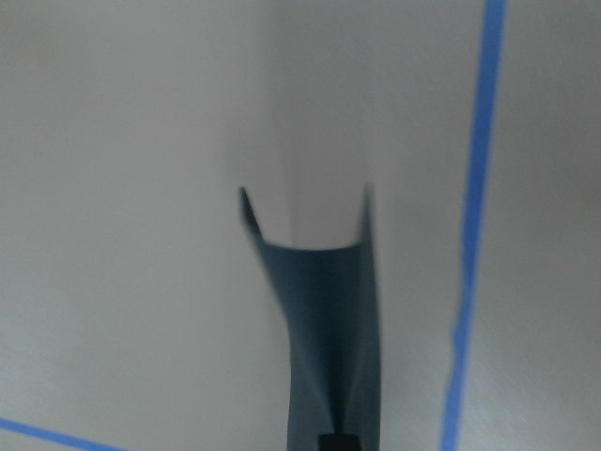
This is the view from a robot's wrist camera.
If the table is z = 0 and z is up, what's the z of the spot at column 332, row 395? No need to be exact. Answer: ~13cm
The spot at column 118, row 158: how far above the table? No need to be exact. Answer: ~0cm
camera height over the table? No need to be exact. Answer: ~25cm
